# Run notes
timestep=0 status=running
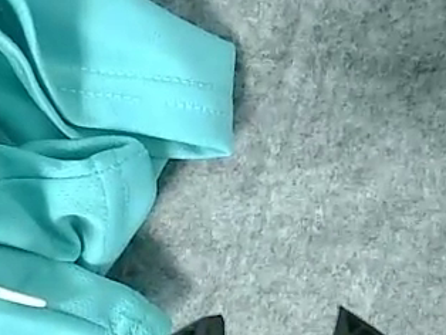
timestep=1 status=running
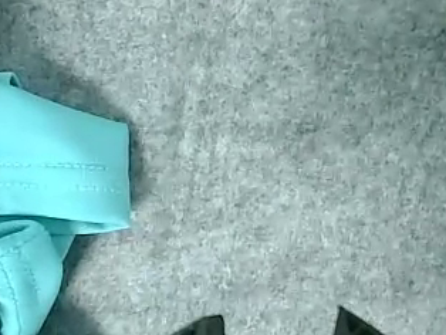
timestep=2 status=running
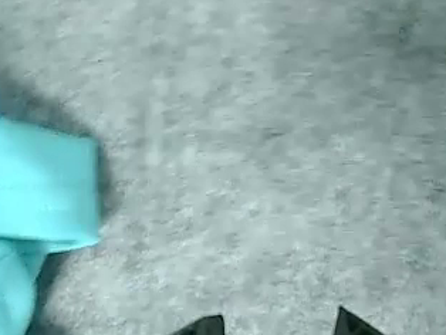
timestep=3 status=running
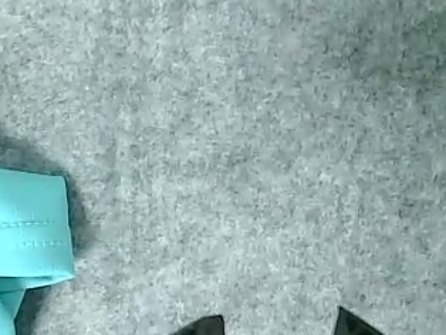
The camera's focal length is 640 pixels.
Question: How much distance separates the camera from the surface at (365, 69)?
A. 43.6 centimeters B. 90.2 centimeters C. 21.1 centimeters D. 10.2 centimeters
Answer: C

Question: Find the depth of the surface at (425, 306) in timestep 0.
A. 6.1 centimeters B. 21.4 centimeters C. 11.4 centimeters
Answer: B

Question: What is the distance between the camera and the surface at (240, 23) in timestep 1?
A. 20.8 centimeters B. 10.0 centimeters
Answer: A

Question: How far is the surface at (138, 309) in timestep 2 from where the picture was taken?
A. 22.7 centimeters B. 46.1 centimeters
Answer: A

